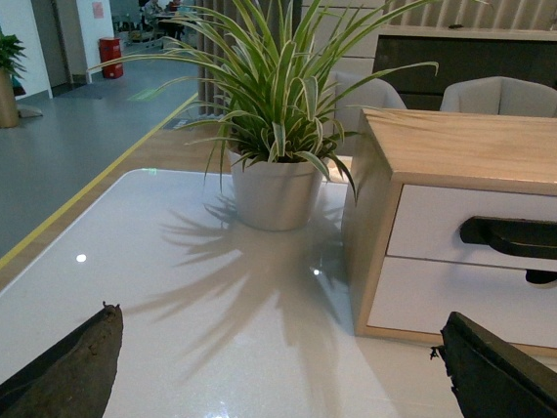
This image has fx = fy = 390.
The distance from the gripper fingertips to the handle is what? Give it in centimeters.
34 centimeters

